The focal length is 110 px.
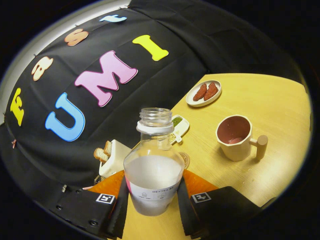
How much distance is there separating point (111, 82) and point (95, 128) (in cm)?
34.9

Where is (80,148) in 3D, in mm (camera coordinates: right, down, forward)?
(-545, 217, 581)

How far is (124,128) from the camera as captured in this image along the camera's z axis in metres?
0.678

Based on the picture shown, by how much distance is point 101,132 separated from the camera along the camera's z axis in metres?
0.627

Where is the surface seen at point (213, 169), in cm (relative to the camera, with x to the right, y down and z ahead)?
(15.3, 15.7, 25.1)

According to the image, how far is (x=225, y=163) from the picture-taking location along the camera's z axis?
0.789ft

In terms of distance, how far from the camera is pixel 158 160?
0.091 metres

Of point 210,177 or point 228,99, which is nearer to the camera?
point 210,177

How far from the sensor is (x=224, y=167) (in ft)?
0.764

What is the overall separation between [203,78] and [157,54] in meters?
0.419

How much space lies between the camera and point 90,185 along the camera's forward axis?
0.626 m

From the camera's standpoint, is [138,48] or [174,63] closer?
[138,48]

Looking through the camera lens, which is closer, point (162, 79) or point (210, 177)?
point (210, 177)

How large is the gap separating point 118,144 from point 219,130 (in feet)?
1.282

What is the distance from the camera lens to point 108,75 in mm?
580

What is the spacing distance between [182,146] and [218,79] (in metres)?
0.564

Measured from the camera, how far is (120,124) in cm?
66.4
